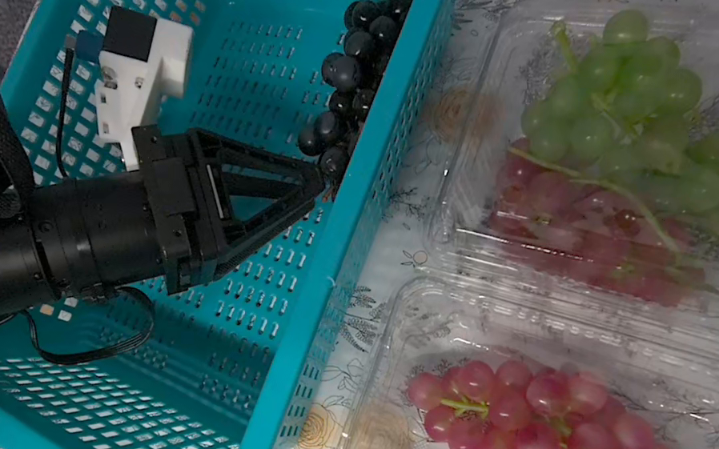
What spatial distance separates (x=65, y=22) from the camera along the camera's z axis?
36.4cm

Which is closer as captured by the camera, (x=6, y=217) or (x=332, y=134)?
(x=6, y=217)

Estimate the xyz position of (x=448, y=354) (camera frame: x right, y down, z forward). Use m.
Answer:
(0.050, 0.070, 0.301)

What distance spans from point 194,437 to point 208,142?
15.2 cm

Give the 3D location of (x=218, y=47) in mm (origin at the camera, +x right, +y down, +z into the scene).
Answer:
(-113, -127, 447)

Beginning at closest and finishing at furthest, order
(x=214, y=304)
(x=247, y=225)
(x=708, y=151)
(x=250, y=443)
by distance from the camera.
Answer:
1. (x=250, y=443)
2. (x=708, y=151)
3. (x=247, y=225)
4. (x=214, y=304)

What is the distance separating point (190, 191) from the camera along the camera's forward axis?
0.272 meters

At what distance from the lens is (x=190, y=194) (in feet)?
0.892

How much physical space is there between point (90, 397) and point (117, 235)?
97mm

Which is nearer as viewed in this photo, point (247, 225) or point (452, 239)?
point (247, 225)

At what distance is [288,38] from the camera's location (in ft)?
1.403

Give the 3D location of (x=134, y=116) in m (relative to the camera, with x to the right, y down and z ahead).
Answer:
(-0.128, -0.055, 0.311)

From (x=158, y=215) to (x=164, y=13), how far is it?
21.9cm

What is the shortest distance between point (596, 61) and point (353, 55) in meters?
0.146

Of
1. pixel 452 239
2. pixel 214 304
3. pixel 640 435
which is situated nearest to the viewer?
pixel 640 435

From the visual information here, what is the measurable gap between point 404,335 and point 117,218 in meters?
0.168

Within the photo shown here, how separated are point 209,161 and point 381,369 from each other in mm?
145

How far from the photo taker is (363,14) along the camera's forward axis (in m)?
0.379

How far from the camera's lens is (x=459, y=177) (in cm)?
34.0

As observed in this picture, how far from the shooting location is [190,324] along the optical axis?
361 millimetres

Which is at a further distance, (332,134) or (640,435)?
(332,134)

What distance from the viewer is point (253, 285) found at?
1.172ft

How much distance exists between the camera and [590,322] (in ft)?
0.936
